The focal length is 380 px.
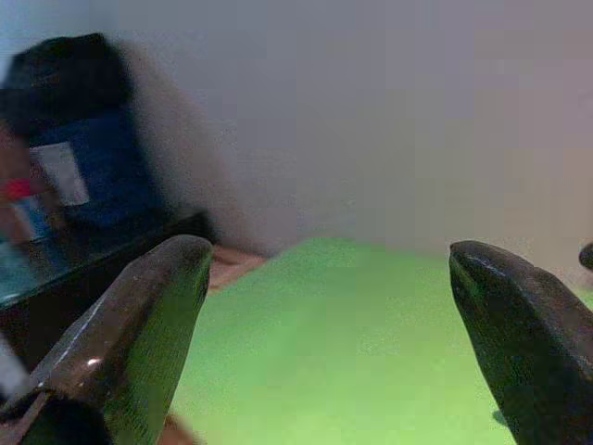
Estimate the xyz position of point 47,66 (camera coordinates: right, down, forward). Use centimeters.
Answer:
(-60.0, -37.7, 88.8)

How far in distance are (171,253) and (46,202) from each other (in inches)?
45.67

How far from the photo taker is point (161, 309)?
0.070 m

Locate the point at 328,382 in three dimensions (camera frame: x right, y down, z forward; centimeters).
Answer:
(3.2, 17.4, 41.4)

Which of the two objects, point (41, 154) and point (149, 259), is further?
point (41, 154)

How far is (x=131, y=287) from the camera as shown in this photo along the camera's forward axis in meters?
0.070

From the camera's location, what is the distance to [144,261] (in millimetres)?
79

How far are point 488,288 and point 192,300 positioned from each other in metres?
0.067

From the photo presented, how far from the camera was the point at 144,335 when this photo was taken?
2.52 inches

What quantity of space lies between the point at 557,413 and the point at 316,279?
0.556 m

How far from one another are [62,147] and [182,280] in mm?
1050

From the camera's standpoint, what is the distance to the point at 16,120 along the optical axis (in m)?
0.913

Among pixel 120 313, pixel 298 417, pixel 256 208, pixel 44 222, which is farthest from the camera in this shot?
pixel 44 222

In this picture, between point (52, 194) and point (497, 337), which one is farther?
point (52, 194)

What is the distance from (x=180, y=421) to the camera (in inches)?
15.62

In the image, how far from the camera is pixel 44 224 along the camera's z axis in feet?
3.373

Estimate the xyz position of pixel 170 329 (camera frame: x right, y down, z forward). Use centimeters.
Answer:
(-2.6, 2.1, 7.6)

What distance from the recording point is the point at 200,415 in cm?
39.7

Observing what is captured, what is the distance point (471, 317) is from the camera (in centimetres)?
9.0

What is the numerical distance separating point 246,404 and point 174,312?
37.1cm

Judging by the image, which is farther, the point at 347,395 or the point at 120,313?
the point at 347,395

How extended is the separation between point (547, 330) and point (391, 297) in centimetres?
49.1

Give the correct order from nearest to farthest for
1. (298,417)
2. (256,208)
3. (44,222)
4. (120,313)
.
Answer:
(120,313), (298,417), (256,208), (44,222)
